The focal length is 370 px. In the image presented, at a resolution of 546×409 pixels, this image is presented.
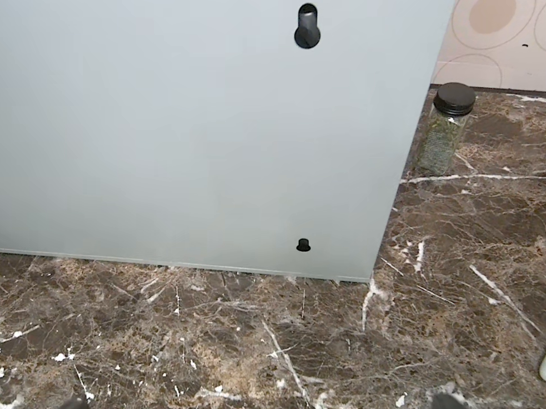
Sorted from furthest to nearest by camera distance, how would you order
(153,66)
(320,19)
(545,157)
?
(545,157), (153,66), (320,19)

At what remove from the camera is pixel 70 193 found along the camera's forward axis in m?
0.353

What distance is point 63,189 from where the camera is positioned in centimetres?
35.0

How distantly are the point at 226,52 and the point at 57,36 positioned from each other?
0.106 m

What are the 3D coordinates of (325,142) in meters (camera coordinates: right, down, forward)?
(0.037, -0.042, 0.269)

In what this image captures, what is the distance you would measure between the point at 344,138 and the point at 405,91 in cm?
5.0

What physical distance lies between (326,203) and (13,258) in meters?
0.413

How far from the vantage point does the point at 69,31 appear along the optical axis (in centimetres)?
22.3

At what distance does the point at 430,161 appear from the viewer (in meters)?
0.491

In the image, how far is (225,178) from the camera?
312mm

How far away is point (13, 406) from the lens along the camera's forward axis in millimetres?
367

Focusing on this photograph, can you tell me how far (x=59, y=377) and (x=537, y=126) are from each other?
0.679 meters

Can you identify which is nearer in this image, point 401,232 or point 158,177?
point 158,177

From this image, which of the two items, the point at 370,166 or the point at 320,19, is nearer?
the point at 320,19

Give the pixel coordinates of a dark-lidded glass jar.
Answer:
(448, 129)

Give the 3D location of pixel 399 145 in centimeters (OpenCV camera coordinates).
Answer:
(8.8, -3.9, 26.5)

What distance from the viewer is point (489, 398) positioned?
351 mm

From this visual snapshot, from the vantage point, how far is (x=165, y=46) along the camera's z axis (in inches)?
8.80
